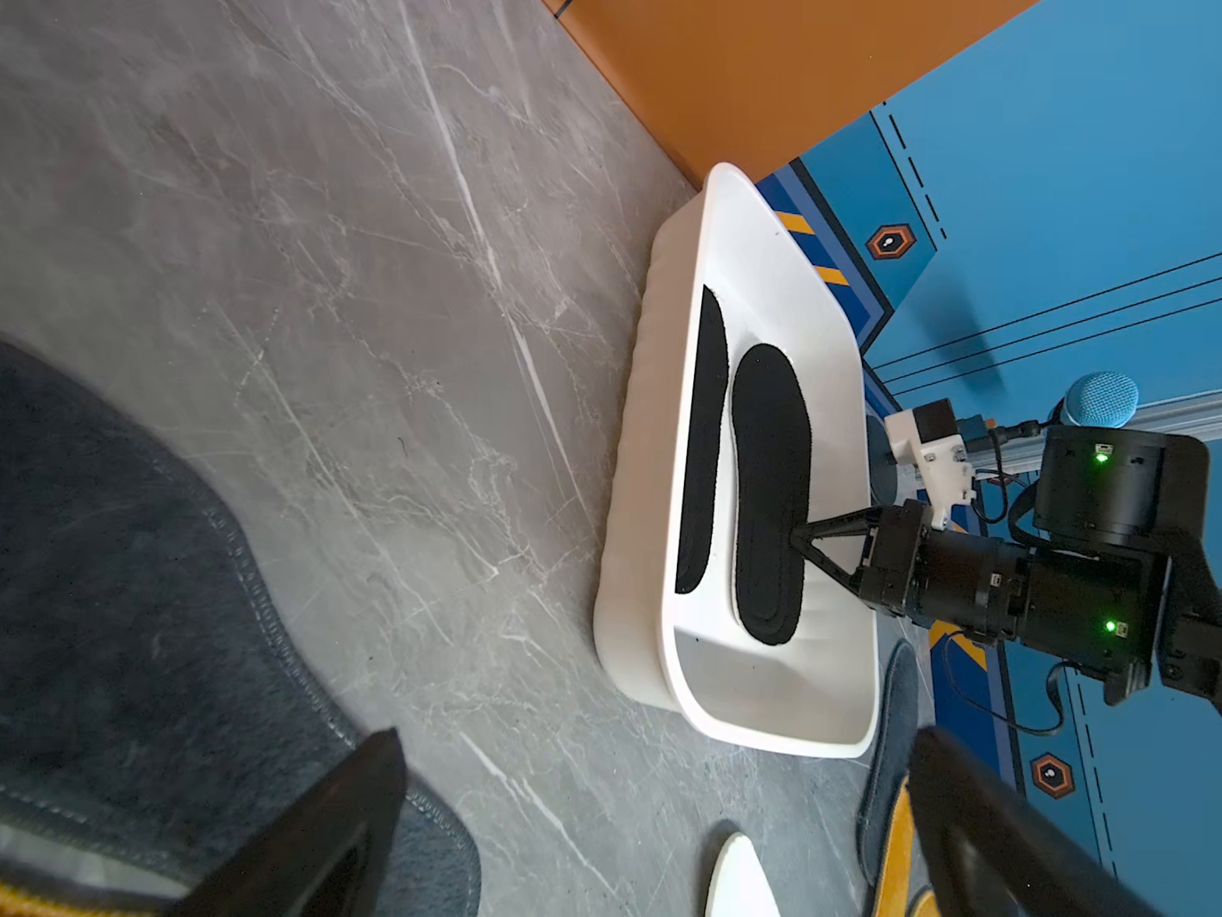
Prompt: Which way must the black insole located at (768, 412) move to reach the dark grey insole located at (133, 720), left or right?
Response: left

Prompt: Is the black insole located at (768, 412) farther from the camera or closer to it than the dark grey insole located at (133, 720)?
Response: farther

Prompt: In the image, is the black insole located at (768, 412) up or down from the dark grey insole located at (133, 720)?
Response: up

